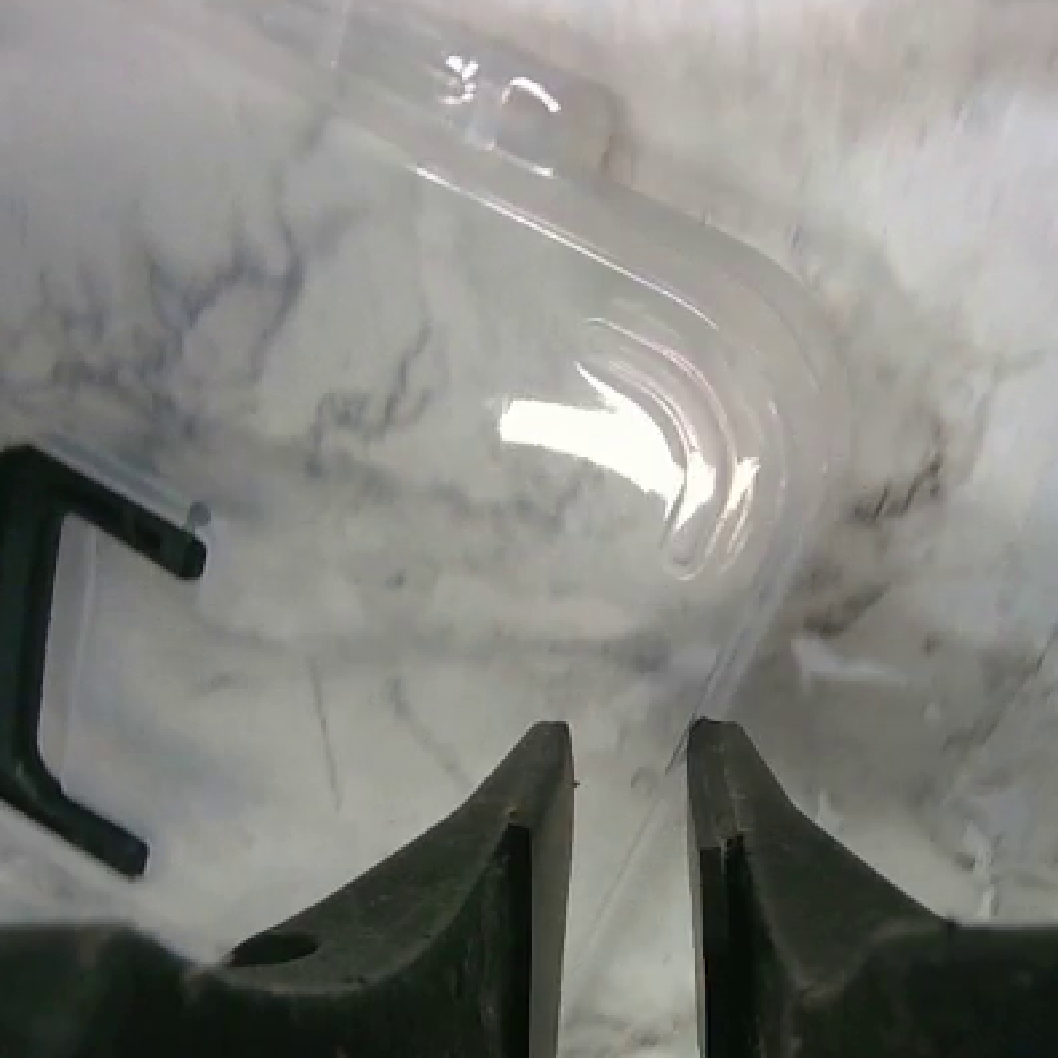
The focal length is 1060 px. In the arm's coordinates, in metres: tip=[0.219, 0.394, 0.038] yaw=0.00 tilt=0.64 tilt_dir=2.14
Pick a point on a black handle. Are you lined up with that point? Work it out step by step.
Black handle: at (36, 487)
Going straight down, the gripper lands at: (682, 684)
Gap right in the picture ≈ -0.106 m
Gap up in the picture ≈ 0.028 m
Picture right, in the arm's axes = (cos(yaw), sin(yaw)) = (cos(0.00), sin(0.00)) = (1.000, 0.000)
Picture up, in the arm's axes = (-sin(yaw), cos(yaw)) = (0.000, 1.000)
Move = gap right · picture right + gap up · picture up = -0.106 · (1.000, 0.000) + 0.028 · (0.000, 1.000) = (-0.106, 0.028) m
Goal = tip + move = (0.219, 0.394) + (-0.106, 0.028) = (0.113, 0.422) m
Distance to move = √((-0.106)² + 0.028²) = 0.110 m
Lined up (within 0.02 m)? 0.110 ≥ 0.02, so no
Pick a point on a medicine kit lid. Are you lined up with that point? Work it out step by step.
Medicine kit lid: at (362, 444)
Going straight down, the gripper lands at: (682, 684)
Gap right in the picture ≈ -0.054 m
Gap up in the picture ≈ 0.035 m
Picture right, in the arm's axes = (cos(yaw), sin(yaw)) = (cos(0.00), sin(0.00)) = (1.000, 0.000)
Picture up, in the arm's axes = (-sin(yaw), cos(yaw)) = (0.000, 1.000)
Move = gap right · picture right + gap up · picture up = -0.054 · (1.000, 0.000) + 0.035 · (0.000, 1.000) = (-0.054, 0.035) m
Goal = tip + move = (0.219, 0.394) + (-0.054, 0.035) = (0.165, 0.429) m
Distance to move = √((-0.054)² + 0.035²) = 0.064 m
Lined up (within 0.02 m)? 0.064 ≥ 0.02, so no
